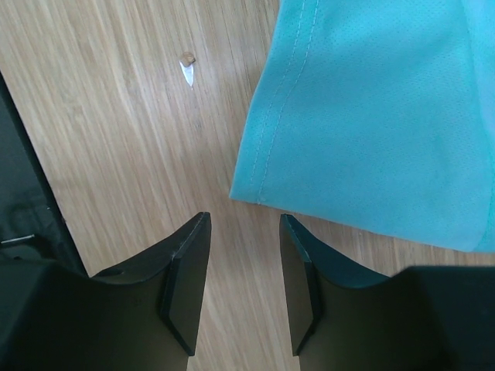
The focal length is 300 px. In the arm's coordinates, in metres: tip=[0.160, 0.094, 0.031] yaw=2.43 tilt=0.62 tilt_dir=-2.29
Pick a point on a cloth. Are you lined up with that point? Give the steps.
Cloth: pixel (368, 135)
Spot straight below the gripper: (243, 205)
Offset right in the picture ~ 0.065 m
Offset up in the picture ~ 0.041 m
Picture right, in the arm's axes = (cos(yaw), sin(yaw)) = (cos(2.43), sin(2.43)) = (-0.757, 0.653)
Picture up, in the arm's axes = (-sin(yaw), cos(yaw)) = (-0.653, -0.757)
Move = offset right * picture right + offset up * picture up = 0.065 * (-0.757, 0.653) + 0.041 * (-0.653, -0.757) = (-0.076, 0.011) m
Target = tip + move = (0.160, 0.094) + (-0.076, 0.011) = (0.084, 0.105) m
Length of the move = sqrt((-0.076)**2 + 0.011**2) = 0.077 m
Lined up (within 0.02 m)? 0.077 >= 0.02, so no
